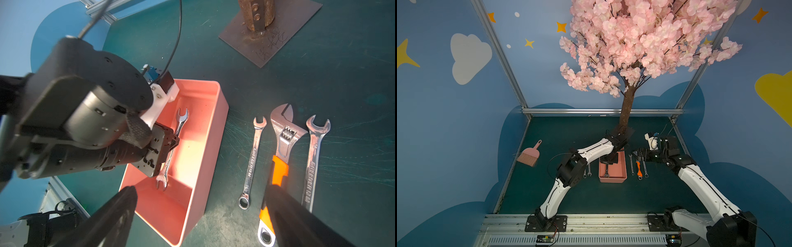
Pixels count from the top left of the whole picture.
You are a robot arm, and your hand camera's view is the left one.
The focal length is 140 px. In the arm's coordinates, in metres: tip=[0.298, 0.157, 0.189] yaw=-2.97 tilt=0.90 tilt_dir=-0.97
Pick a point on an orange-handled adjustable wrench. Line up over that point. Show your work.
Orange-handled adjustable wrench: at (282, 150)
Going straight down, the gripper lands at: (244, 182)
Gap right in the image ≈ 0.066 m
Gap up in the image ≈ 0.048 m
Image right, in the arm's axes = (cos(yaw), sin(yaw)) = (cos(-2.97), sin(-2.97)) = (-0.985, -0.171)
Image up, in the arm's axes = (-sin(yaw), cos(yaw)) = (0.171, -0.985)
Move = gap right · image right + gap up · image up = 0.066 · (-0.985, -0.171) + 0.048 · (0.171, -0.985) = (-0.057, -0.059) m
New position = tip + move = (0.298, 0.157) + (-0.057, -0.059) = (0.241, 0.098) m
Length of the move = √((-0.057)² + (-0.059)²) = 0.082 m
Lined up to begin with (within 0.02 m)? 0.082 ≥ 0.02, so no
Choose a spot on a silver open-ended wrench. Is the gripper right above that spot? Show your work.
Silver open-ended wrench: at (182, 120)
Going straight down, the gripper lands at: (244, 182)
Gap right in the image ≈ -0.130 m
Gap up in the image ≈ 0.126 m
Image right, in the arm's axes = (cos(yaw), sin(yaw)) = (cos(-2.97), sin(-2.97)) = (-0.985, -0.171)
Image up, in the arm's axes = (-sin(yaw), cos(yaw)) = (0.171, -0.985)
Move = gap right · image right + gap up · image up = -0.130 · (-0.985, -0.171) + 0.126 · (0.171, -0.985) = (0.150, -0.102) m
New position = tip + move = (0.298, 0.157) + (0.150, -0.102) = (0.448, 0.055) m
Length of the move = √(0.150² + (-0.102)²) = 0.181 m
Lined up (within 0.02 m)? 0.181 ≥ 0.02, so no
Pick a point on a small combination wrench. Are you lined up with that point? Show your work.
Small combination wrench: at (253, 158)
Going straight down, the gripper lands at: (244, 182)
Gap right in the image ≈ 0.020 m
Gap up in the image ≈ 0.037 m
Image right, in the arm's axes = (cos(yaw), sin(yaw)) = (cos(-2.97), sin(-2.97)) = (-0.985, -0.171)
Image up, in the arm's axes = (-sin(yaw), cos(yaw)) = (0.171, -0.985)
Move = gap right · image right + gap up · image up = 0.020 · (-0.985, -0.171) + 0.037 · (0.171, -0.985) = (-0.013, -0.040) m
New position = tip + move = (0.298, 0.157) + (-0.013, -0.040) = (0.285, 0.117) m
Length of the move = √((-0.013)² + (-0.040)²) = 0.042 m
Lined up (within 0.02 m)? 0.042 ≥ 0.02, so no
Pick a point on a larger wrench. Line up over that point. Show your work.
Larger wrench: at (314, 154)
Going straight down, the gripper lands at: (244, 182)
Gap right in the image ≈ 0.106 m
Gap up in the image ≈ 0.040 m
Image right, in the arm's axes = (cos(yaw), sin(yaw)) = (cos(-2.97), sin(-2.97)) = (-0.985, -0.171)
Image up, in the arm's axes = (-sin(yaw), cos(yaw)) = (0.171, -0.985)
Move = gap right · image right + gap up · image up = 0.106 · (-0.985, -0.171) + 0.040 · (0.171, -0.985) = (-0.098, -0.058) m
New position = tip + move = (0.298, 0.157) + (-0.098, -0.058) = (0.200, 0.099) m
Length of the move = √((-0.098)² + (-0.058)²) = 0.114 m
Lined up to begin with (within 0.02 m)? 0.114 ≥ 0.02, so no
